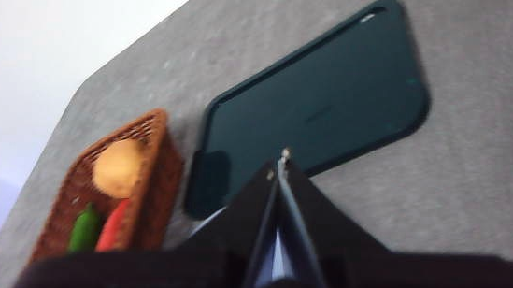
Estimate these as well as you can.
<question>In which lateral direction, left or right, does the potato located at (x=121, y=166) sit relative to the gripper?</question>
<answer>left</answer>
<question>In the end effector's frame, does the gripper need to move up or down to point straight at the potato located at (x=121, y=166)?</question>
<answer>Shift down.</answer>
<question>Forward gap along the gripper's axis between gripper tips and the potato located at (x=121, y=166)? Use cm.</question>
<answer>Estimated 29.0 centimetres.</answer>
